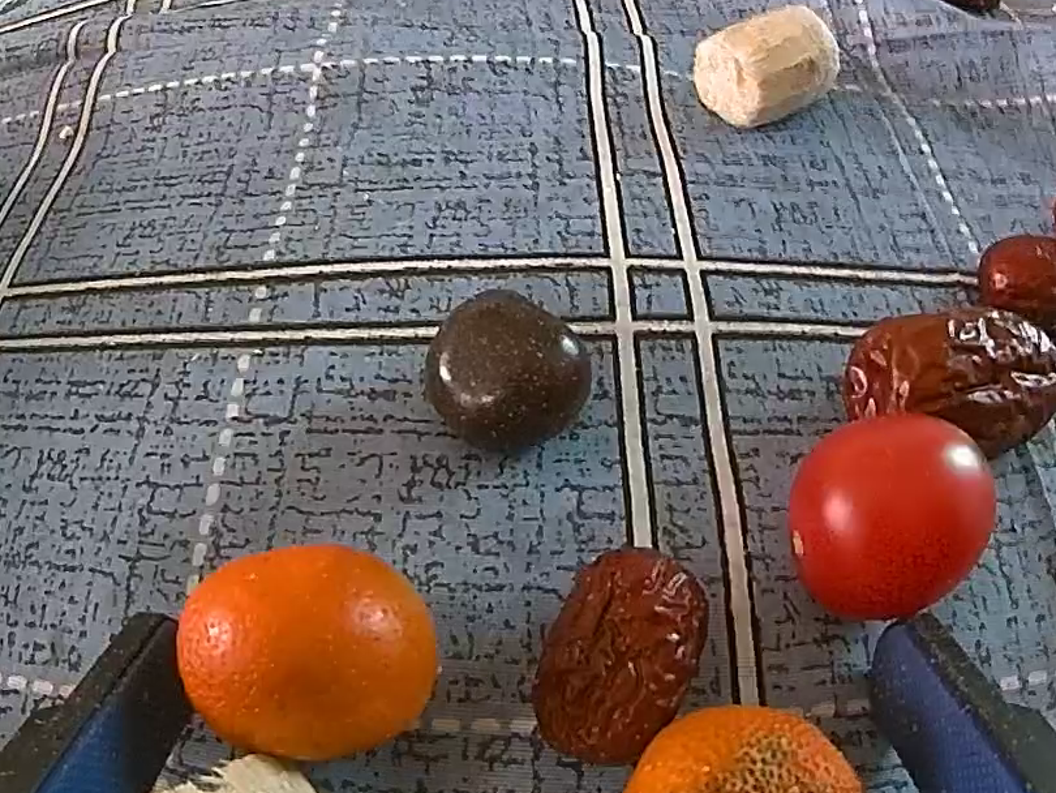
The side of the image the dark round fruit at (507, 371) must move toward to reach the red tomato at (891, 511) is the right.
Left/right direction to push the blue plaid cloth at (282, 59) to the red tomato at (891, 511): right.
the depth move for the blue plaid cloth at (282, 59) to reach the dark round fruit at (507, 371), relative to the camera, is closer
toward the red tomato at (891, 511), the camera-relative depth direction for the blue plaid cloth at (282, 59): closer
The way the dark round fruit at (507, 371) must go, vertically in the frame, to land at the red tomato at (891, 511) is down.
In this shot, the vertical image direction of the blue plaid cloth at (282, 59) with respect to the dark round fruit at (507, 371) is up.
